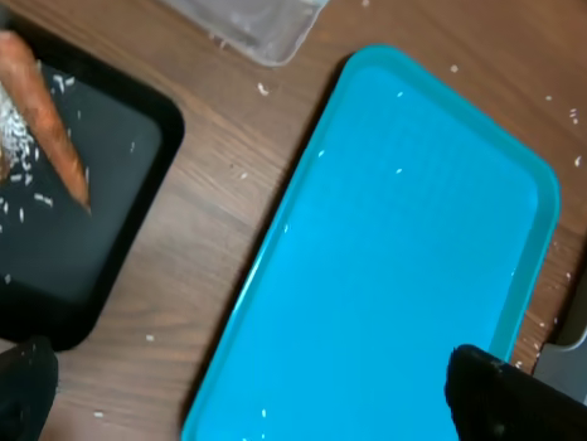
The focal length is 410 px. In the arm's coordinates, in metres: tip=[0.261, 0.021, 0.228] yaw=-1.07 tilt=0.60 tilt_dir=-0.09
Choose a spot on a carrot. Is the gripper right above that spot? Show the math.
Carrot: at (13, 57)
Where the gripper would land: (144, 267)
Offset right in the image ≈ -0.088 m
Offset up in the image ≈ 0.139 m
Image right, in the arm's axes = (cos(yaw), sin(yaw)) = (cos(-1.07), sin(-1.07)) = (0.480, -0.877)
Image up, in the arm's axes = (-sin(yaw), cos(yaw)) = (0.877, 0.480)
Move = offset right × image right + offset up × image up = -0.088 × (0.480, -0.877) + 0.139 × (0.877, 0.480) = (0.080, 0.144) m
New position = tip + move = (0.261, 0.021) + (0.080, 0.144) = (0.341, 0.165) m
Distance to move = √(0.080² + 0.144²) = 0.165 m
Lined up (within 0.02 m)? 0.165 ≥ 0.02, so no
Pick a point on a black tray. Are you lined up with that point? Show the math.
Black tray: at (59, 252)
Where the gripper would land: (144, 267)
Offset right in the image ≈ -0.060 m
Offset up in the image ≈ 0.012 m
Image right, in the arm's axes = (cos(yaw), sin(yaw)) = (cos(-1.07), sin(-1.07)) = (0.480, -0.877)
Image up, in the arm's axes = (-sin(yaw), cos(yaw)) = (0.877, 0.480)
Move = offset right × image right + offset up × image up = -0.060 × (0.480, -0.877) + 0.012 × (0.877, 0.480) = (-0.018, 0.058) m
New position = tip + move = (0.261, 0.021) + (-0.018, 0.058) = (0.243, 0.079) m
Distance to move = √((-0.018)² + 0.058²) = 0.061 m
Lined up (within 0.02 m)? 0.061 ≥ 0.02, so no
